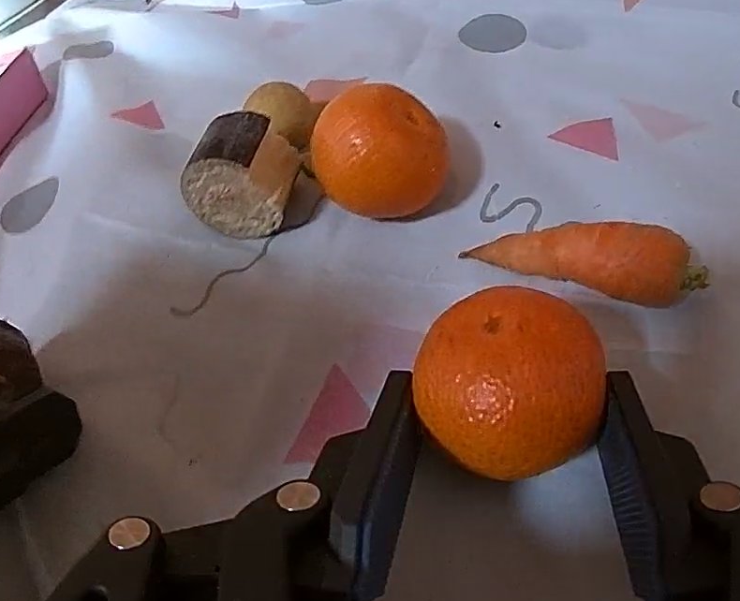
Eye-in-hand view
The z-distance from the camera to the spot at (350, 227) is 16.7 centimeters.
The spot at (133, 244) has a depth from the camera of 17.7 centimeters.
Seen from the camera, the spot at (421, 436) lies at a depth of 11.8 centimeters.
Of the spot at (549, 401) and the spot at (281, 322), the one sitting further away is the spot at (281, 322).
The camera is separated from the spot at (518, 492) by 11.0 centimeters.
Measured in 3D, the distance from the spot at (579, 392) to the spot at (350, 227) is 9.0 centimeters.
From where the picture was taken, the spot at (579, 392) is about 9.7 centimeters away.
